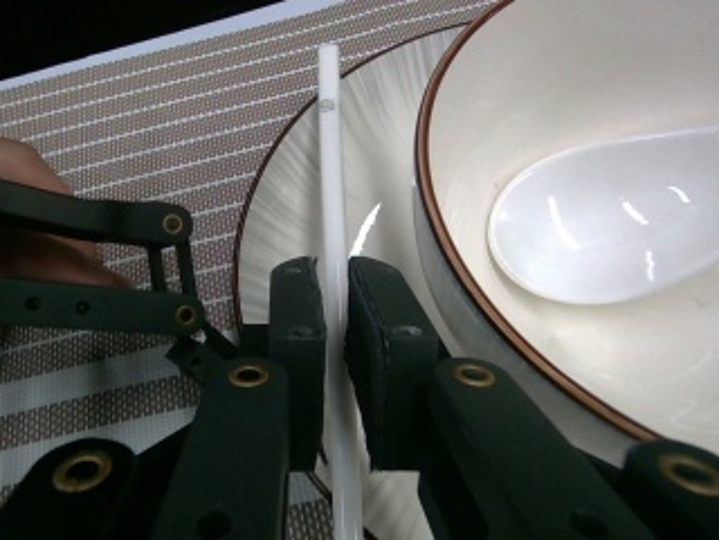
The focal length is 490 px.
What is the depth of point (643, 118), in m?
0.126
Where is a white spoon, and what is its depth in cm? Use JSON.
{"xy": [628, 210], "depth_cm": 12.2}
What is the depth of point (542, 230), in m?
0.130
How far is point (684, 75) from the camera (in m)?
0.119
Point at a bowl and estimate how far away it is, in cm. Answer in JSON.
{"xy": [567, 73], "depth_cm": 12.3}
